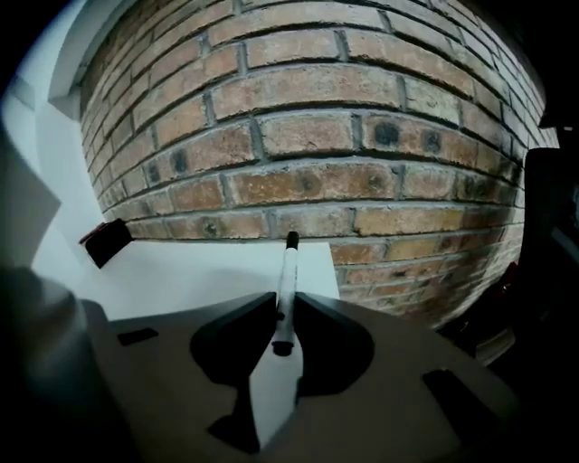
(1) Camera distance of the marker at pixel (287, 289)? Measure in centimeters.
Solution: ~11.7 cm
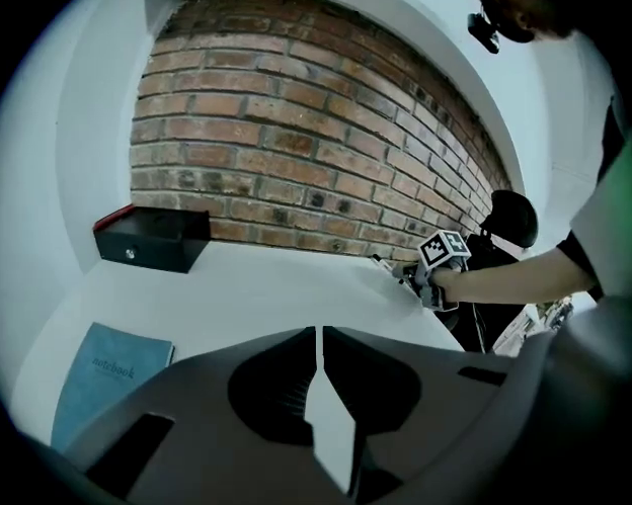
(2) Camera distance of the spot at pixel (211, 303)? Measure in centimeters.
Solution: ~21.2 cm
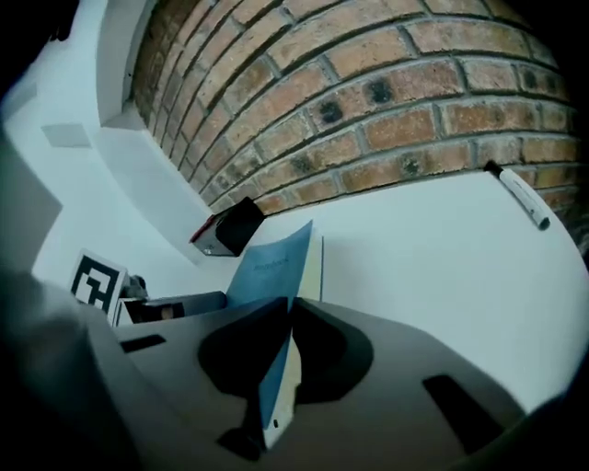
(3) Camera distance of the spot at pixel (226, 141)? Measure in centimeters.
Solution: ~26.2 cm
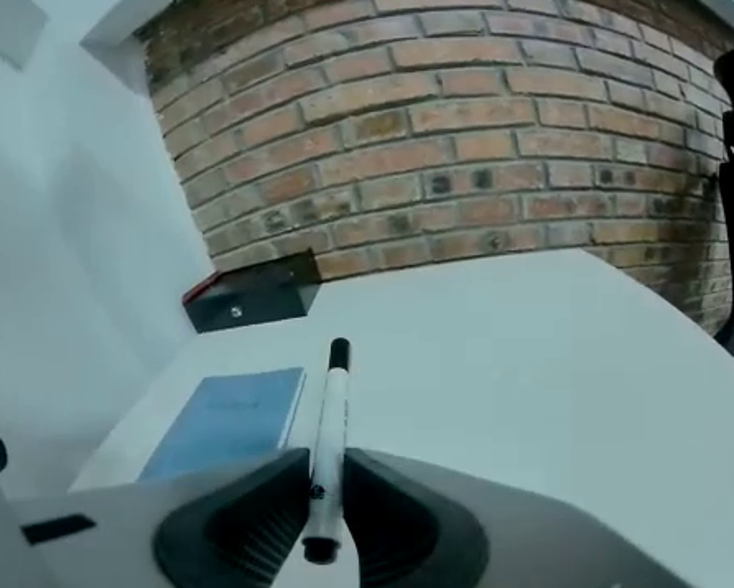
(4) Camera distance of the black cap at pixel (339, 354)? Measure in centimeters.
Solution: ~16.0 cm
